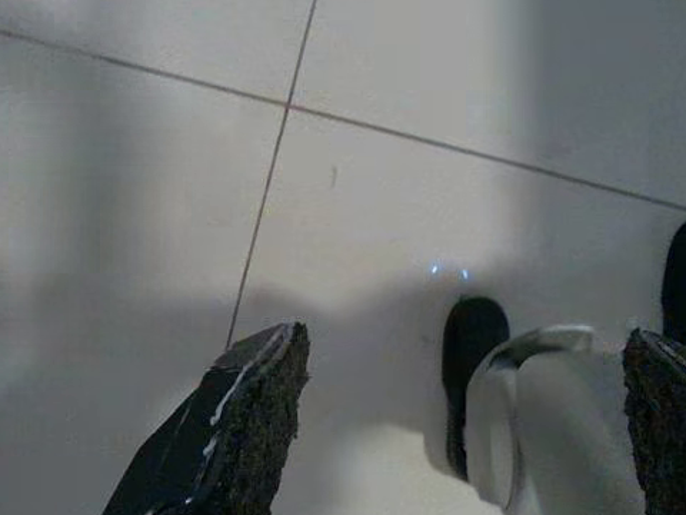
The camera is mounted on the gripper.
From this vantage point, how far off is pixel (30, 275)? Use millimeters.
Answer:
636 millimeters.
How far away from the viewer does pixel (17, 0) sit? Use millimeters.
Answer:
637 millimeters.
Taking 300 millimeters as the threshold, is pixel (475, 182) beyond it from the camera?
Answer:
Yes.
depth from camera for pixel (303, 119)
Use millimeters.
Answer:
621 millimeters.
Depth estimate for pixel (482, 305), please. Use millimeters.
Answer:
603 millimeters.
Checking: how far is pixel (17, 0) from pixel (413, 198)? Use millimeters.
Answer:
476 millimeters.
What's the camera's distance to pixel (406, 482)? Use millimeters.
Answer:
611 millimeters.
